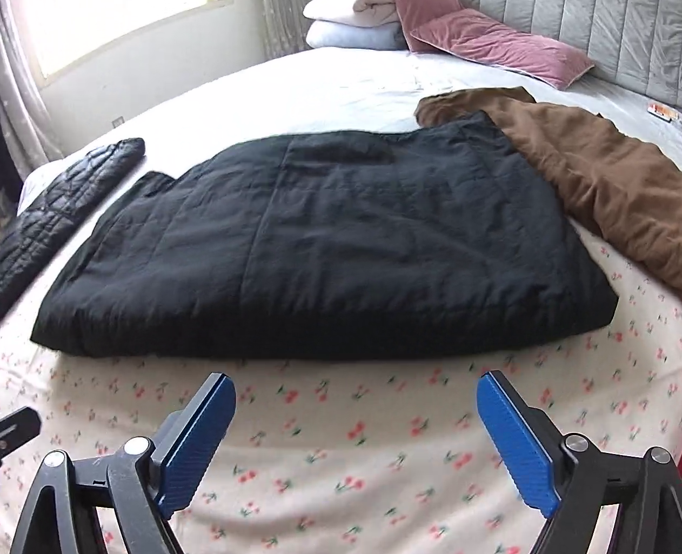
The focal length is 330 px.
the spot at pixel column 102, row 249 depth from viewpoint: 356mm
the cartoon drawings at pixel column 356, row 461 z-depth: Cartoon drawings not visible
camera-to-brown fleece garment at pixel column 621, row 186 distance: 328mm
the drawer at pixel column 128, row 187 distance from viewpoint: Drawer not found
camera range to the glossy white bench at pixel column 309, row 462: No glossy white bench in this image
